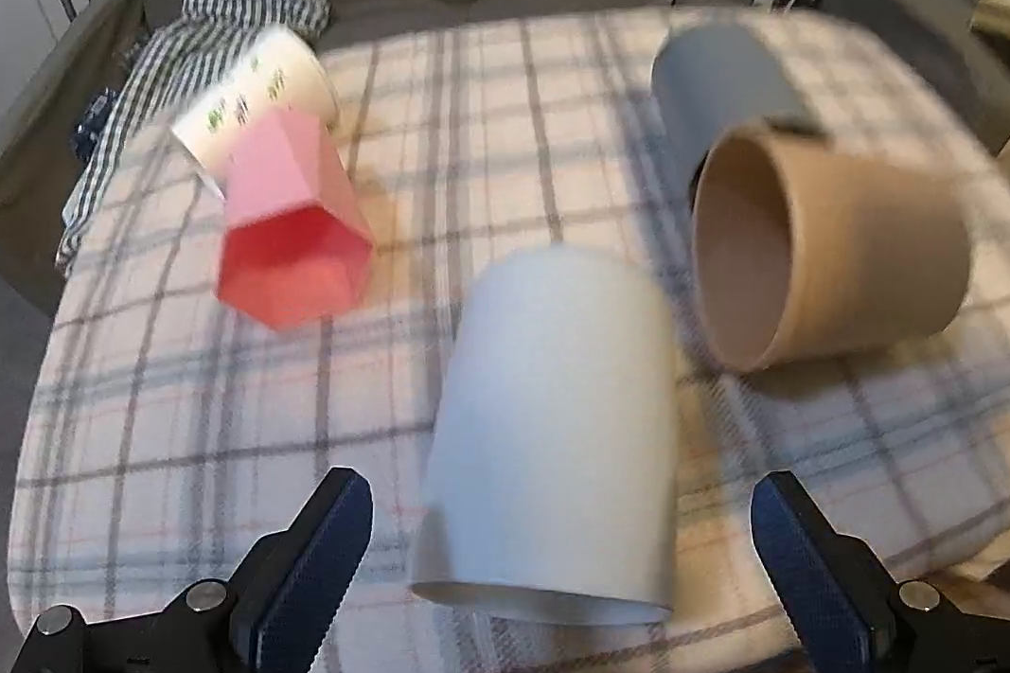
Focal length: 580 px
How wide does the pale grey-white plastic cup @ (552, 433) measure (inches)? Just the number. 2.3
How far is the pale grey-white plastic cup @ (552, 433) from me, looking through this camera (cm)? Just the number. 12.1
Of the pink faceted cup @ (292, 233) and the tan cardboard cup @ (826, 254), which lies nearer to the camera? tan cardboard cup
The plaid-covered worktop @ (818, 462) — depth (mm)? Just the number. 198
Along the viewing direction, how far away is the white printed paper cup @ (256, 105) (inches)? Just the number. 10.0
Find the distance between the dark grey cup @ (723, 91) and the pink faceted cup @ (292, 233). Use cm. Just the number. 18.4
